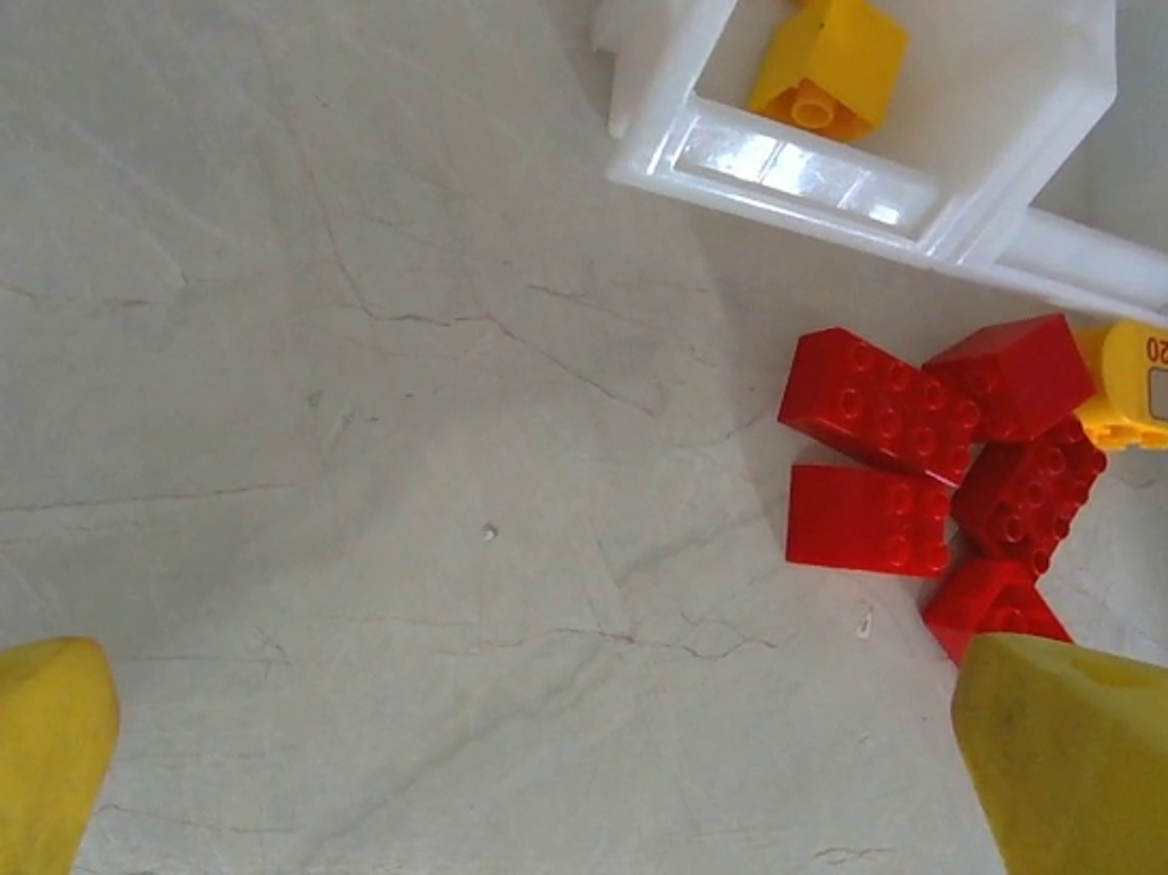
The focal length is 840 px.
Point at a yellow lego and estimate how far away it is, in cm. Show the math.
Pixel: (1151, 400)
Edges: (1146, 325), (1146, 447)
Apparent size = 447 - 325 = 122 px
Physical size ≈ 4.5 cm
Distance = focal length * physical size / apparent size = 840 * 4.5 / 122 = 31.0 cm
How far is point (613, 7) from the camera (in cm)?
25.5
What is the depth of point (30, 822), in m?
0.079
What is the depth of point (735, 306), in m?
0.276
